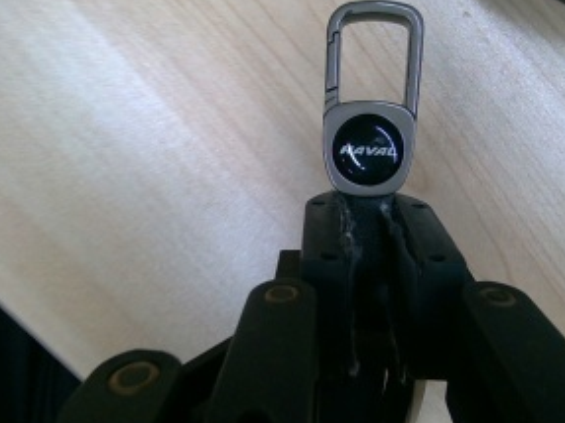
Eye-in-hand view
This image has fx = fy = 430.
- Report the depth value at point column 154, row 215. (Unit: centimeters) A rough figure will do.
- 14 centimeters
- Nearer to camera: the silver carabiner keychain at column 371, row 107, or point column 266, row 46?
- the silver carabiner keychain at column 371, row 107
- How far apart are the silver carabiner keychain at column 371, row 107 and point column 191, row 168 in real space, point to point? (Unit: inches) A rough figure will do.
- 3 inches
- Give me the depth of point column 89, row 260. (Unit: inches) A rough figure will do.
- 6 inches
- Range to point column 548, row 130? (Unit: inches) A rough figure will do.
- 5 inches
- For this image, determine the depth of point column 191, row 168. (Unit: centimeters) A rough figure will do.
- 14 centimeters
